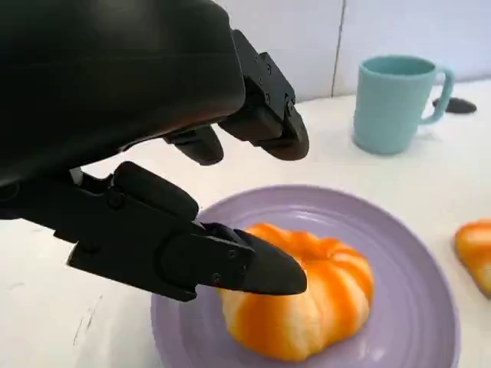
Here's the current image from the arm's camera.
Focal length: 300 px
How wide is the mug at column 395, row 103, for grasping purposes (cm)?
I'd say 10.1 centimeters.

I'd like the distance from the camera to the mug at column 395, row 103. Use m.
The mug at column 395, row 103 sits about 0.314 meters away.

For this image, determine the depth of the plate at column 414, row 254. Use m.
It's roughly 0.229 meters from the lens.

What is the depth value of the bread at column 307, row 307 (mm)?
174 millimeters from the camera.

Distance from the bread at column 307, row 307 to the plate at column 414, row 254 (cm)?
My estimate is 10.9 centimeters.

